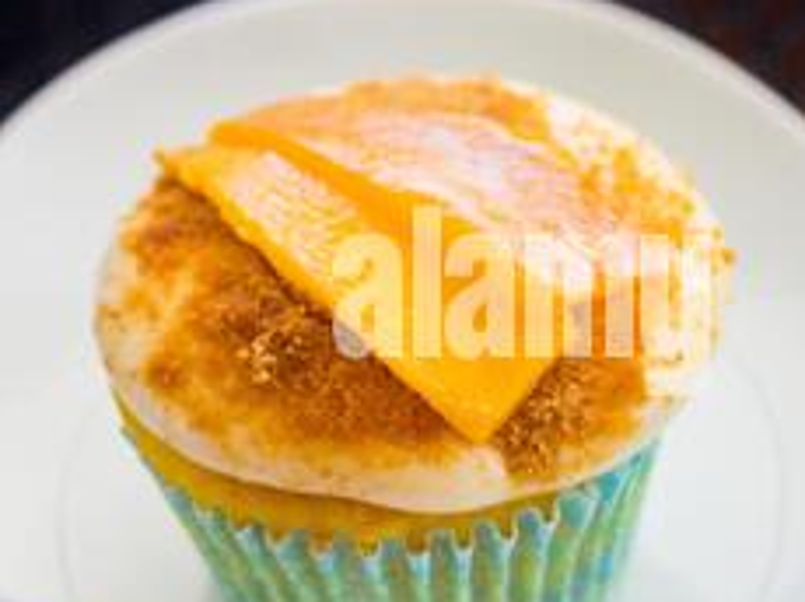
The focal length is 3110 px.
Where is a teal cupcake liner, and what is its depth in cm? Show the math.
Location: (428, 586)
Edge pixels: (229, 600), (621, 568)
Apparent size = √((621 - 229)² + (600 - 568)²) = 393 px
Actual size ≈ 4.8 cm
Distance from the camera = focal length × actual size / apparent size = 3110 × 4.8 / 393 = 38.0 cm
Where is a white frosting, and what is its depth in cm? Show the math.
Location: (386, 463)
Edge pixels: (141, 421), (708, 351)
Apparent size = √((708 - 141)² + (421 - 351)²) = 571 px
Actual size ≈ 6.7 cm
Distance from the camera = focal length × actual size / apparent size = 3110 × 6.7 / 571 = 36.5 cm
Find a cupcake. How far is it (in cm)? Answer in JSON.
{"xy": [414, 365], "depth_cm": 35.7}
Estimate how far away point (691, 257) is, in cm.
38.0
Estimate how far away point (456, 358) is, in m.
0.36
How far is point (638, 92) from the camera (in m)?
0.44
